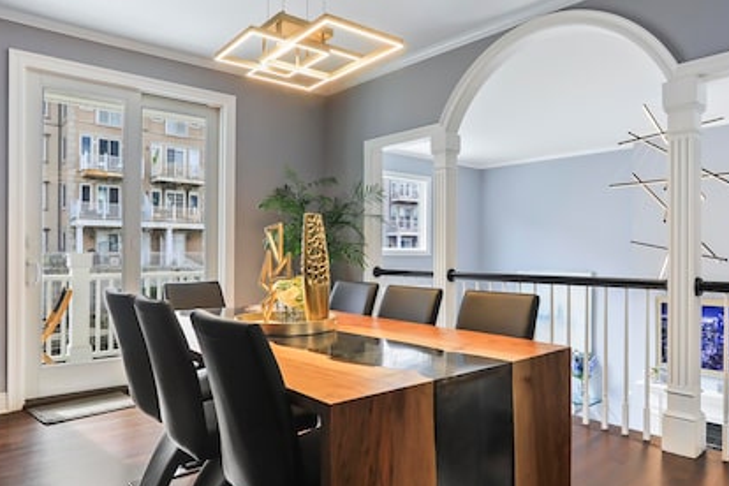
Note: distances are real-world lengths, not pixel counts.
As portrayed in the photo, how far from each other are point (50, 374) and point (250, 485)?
3170 mm

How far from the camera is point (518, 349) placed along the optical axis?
1860mm

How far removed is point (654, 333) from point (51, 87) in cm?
673

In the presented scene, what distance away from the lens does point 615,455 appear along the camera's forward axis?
9.28ft

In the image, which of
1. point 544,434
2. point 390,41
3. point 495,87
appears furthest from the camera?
point 495,87

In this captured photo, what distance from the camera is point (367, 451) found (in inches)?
50.5

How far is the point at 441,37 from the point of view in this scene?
13.2ft

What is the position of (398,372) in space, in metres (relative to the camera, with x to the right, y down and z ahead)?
(0.10, 0.37, 1.54)

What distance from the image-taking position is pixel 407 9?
3.57 meters

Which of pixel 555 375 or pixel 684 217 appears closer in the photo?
pixel 555 375

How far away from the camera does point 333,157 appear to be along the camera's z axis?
520 centimetres

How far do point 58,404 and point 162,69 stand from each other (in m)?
2.59

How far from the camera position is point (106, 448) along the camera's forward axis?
9.84 ft

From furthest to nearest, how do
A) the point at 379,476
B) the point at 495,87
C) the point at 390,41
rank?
1. the point at 495,87
2. the point at 390,41
3. the point at 379,476

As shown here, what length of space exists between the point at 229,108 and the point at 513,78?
2.44 meters

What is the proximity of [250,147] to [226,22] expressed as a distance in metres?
1.20

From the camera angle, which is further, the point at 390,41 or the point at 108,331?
the point at 108,331

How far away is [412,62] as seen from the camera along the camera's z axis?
4416 millimetres

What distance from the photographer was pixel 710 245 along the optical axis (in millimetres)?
6165

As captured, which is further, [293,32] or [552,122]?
[552,122]

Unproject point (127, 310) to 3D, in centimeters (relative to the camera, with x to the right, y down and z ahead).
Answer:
(-89, 26, 209)

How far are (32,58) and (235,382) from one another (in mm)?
3473

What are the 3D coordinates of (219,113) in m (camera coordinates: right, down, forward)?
(-1.22, -1.09, 4.71)
